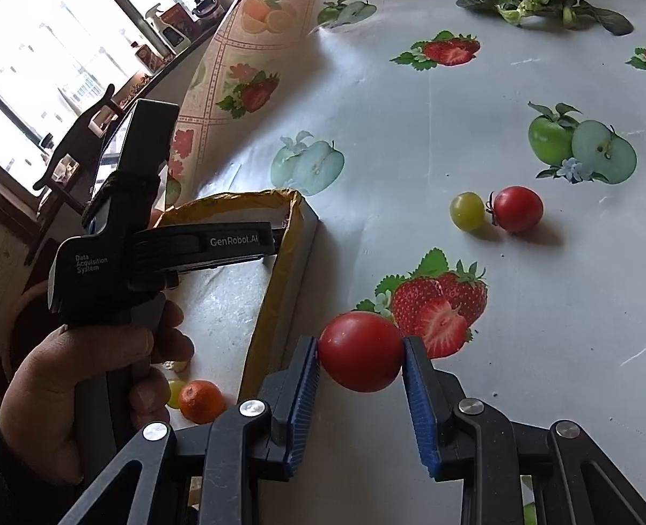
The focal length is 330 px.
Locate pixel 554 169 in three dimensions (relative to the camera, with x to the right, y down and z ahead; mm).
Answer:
(165, -67, 188)

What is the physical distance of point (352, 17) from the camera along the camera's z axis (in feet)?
1.187

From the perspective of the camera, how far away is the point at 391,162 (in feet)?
0.865

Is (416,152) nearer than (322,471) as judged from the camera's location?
No

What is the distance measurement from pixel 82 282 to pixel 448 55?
1.149 ft

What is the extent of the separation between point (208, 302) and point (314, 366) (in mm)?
220

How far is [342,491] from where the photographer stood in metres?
0.161

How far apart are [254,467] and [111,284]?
104mm

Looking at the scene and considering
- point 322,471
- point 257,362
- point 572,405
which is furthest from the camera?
point 257,362

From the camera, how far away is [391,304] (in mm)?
211

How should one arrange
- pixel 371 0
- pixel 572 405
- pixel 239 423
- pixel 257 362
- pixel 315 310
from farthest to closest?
pixel 371 0 → pixel 315 310 → pixel 257 362 → pixel 572 405 → pixel 239 423

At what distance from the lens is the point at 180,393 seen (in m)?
0.223

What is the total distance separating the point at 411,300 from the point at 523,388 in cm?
9.0

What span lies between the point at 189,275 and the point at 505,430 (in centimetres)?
33.0

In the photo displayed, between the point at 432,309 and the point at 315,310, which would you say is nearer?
the point at 432,309

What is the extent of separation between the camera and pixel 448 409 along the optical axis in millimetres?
72

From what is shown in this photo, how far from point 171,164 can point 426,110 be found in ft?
1.094

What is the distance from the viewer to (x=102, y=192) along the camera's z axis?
0.134 m

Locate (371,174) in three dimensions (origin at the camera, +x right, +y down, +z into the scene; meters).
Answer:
(0.040, -0.074, 0.271)

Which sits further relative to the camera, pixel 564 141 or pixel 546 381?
pixel 564 141

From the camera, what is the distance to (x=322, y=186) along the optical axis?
295 mm

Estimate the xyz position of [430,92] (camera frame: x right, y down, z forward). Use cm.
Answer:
(9.5, -15.8, 26.5)

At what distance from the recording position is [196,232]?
0.498 ft
